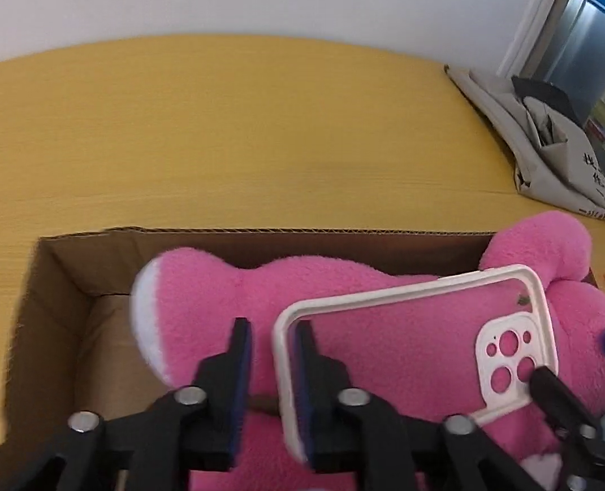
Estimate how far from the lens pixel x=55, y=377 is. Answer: 0.155 m.
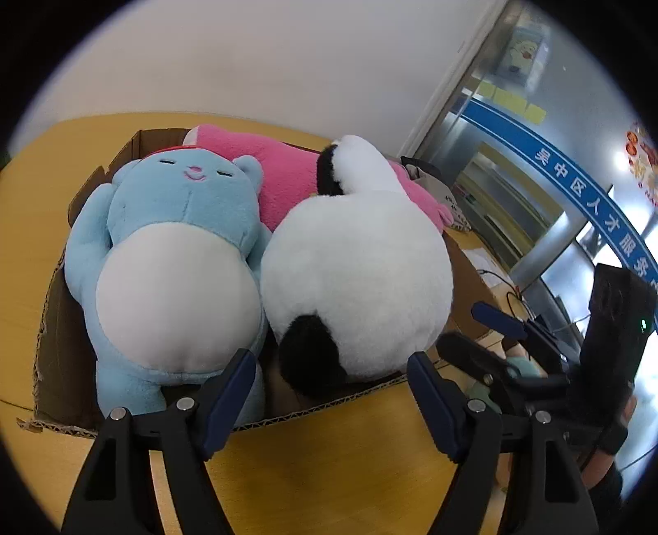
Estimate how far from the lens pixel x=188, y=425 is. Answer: 0.061 m.
